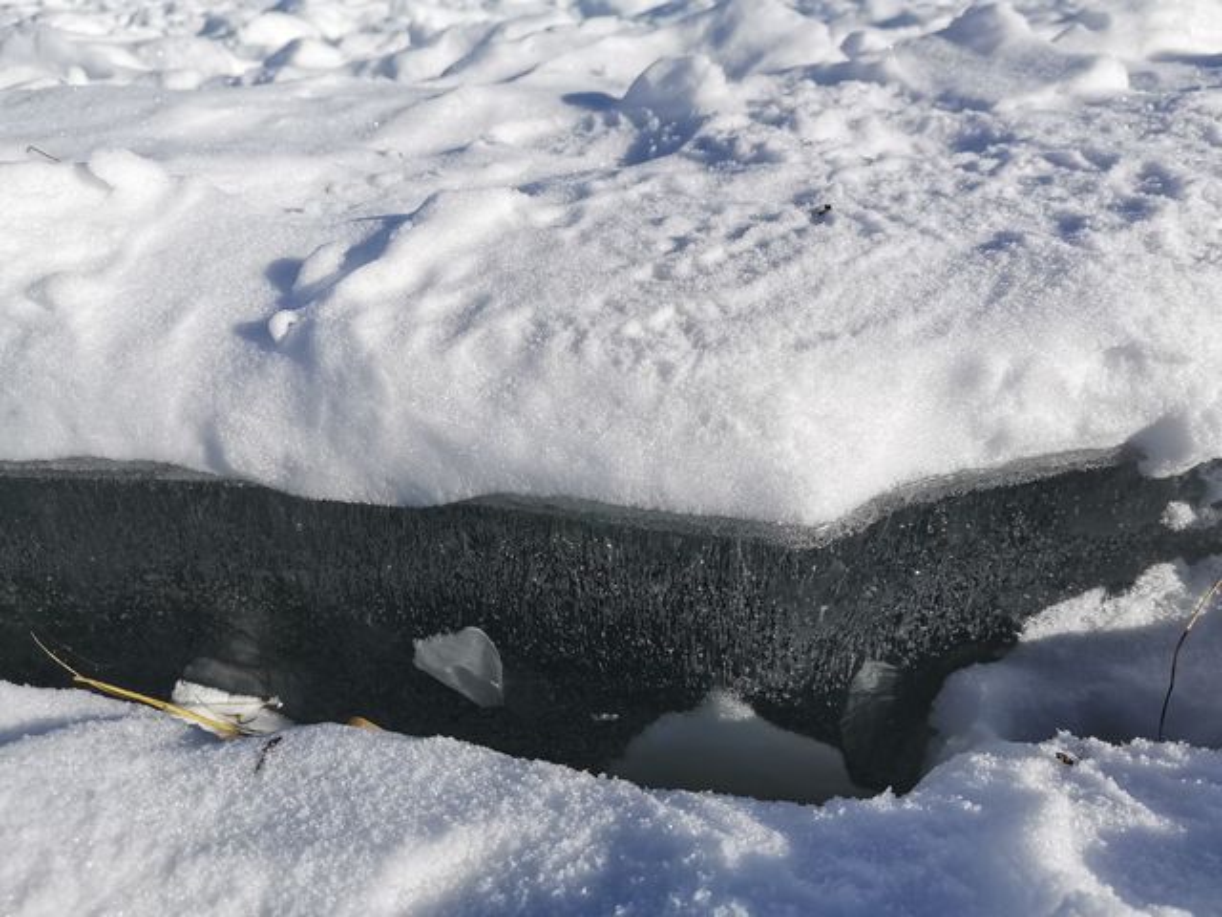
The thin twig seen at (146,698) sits 72.3 centimeters from the camera.
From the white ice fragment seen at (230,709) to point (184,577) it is 7.1 centimeters.
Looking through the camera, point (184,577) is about 71.6 centimeters away.
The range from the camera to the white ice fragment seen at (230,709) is 72.9 centimeters.
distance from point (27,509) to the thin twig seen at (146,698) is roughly 11.0 centimeters
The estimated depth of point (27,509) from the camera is 71.6 centimeters.
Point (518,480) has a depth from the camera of 65.8 centimeters.
